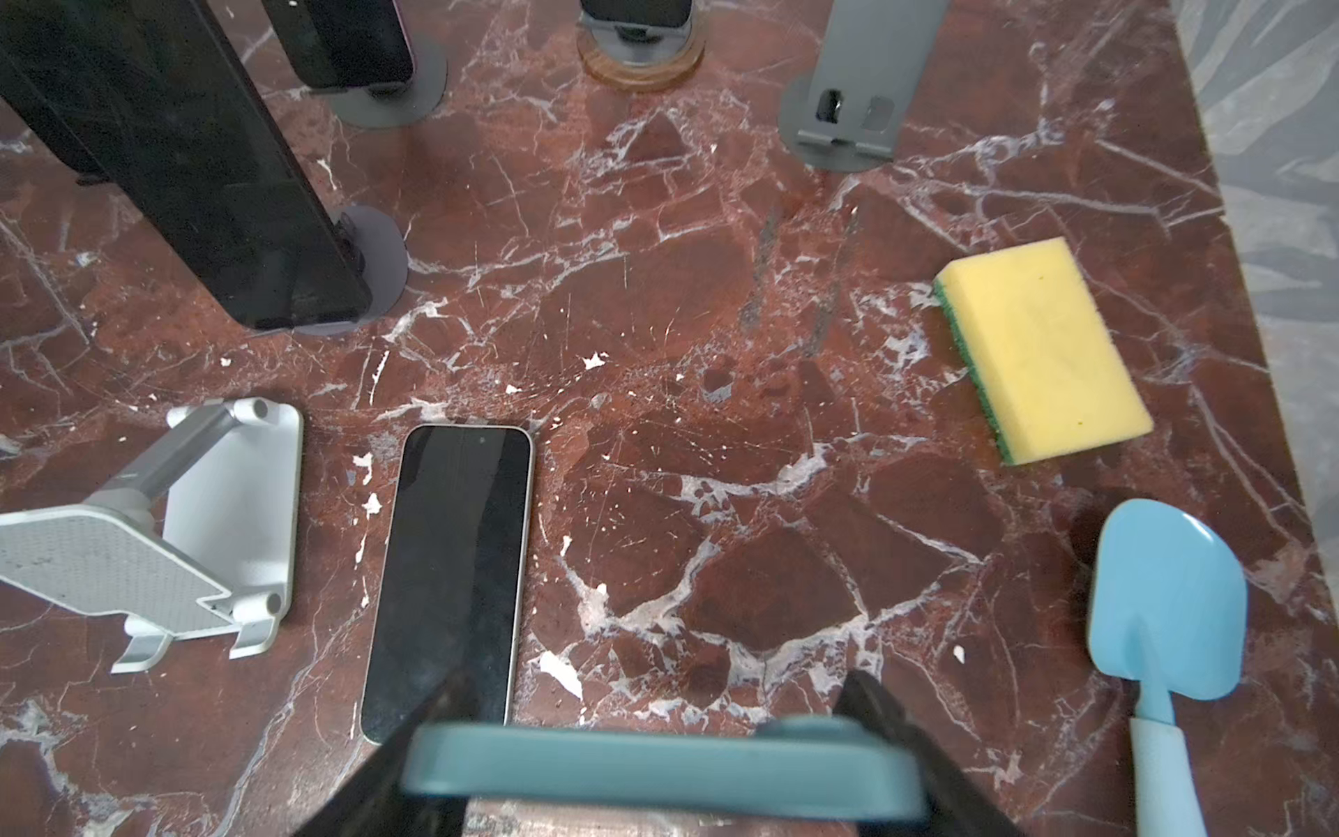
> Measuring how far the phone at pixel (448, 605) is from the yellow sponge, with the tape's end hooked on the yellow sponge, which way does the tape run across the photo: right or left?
left
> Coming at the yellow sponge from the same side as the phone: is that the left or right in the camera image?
left
